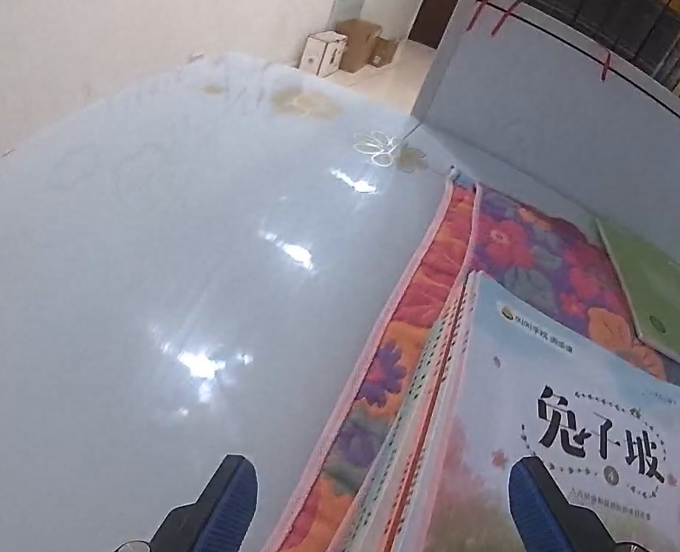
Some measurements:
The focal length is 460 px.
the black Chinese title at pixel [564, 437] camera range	171 mm
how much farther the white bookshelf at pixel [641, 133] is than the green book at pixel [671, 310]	56 mm
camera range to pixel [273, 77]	522 mm
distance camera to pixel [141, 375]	205 mm
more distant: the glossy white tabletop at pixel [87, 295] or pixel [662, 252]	pixel [662, 252]
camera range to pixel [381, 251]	315 mm
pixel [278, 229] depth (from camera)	310 mm
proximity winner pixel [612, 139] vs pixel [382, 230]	pixel [382, 230]
